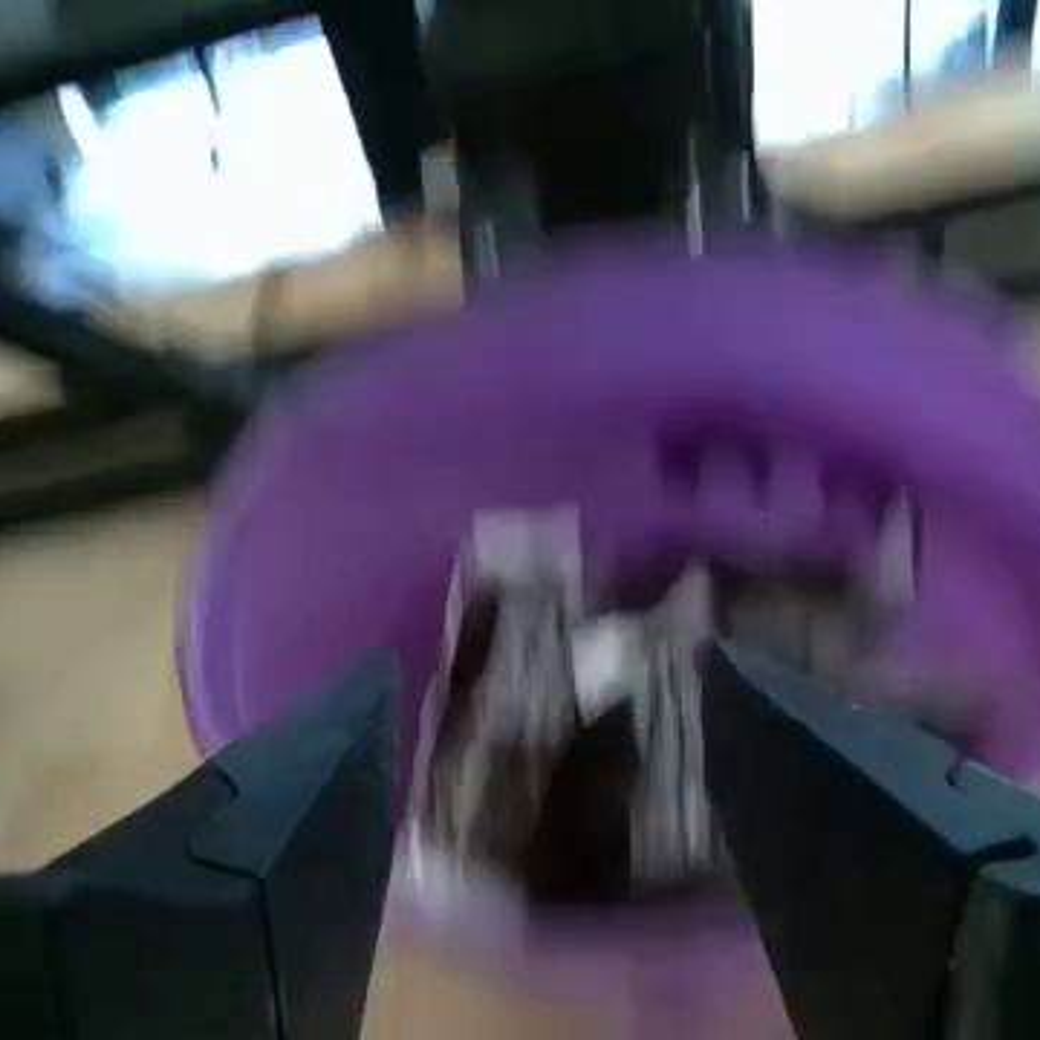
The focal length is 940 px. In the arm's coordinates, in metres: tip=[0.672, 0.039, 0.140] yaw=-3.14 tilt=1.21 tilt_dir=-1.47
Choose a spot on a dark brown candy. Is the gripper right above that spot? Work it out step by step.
Dark brown candy: pixel (561, 795)
Going straight down, the gripper lands: below the image
Error right in the image ≈ -0.013 m
Error up in the image ≈ 0.026 m
Image right, in the arm's axes = (cos(yaw), sin(yaw)) = (cos(-3.14), sin(-3.14)) = (-1.000, -0.002)
Image up, in the arm's axes = (-sin(yaw), cos(yaw)) = (0.002, -1.000)
Move = error right × image right + error up × image up = -0.013 × (-1.000, -0.002) + 0.026 × (0.002, -1.000) = (0.013, -0.026) m
New position = tip + move = (0.672, 0.039) + (0.013, -0.026) = (0.685, 0.013) m
Length of the move = √(0.013² + (-0.026)²) = 0.029 m
Lined up (within 0.02 m)? 0.029 ≥ 0.02, so no
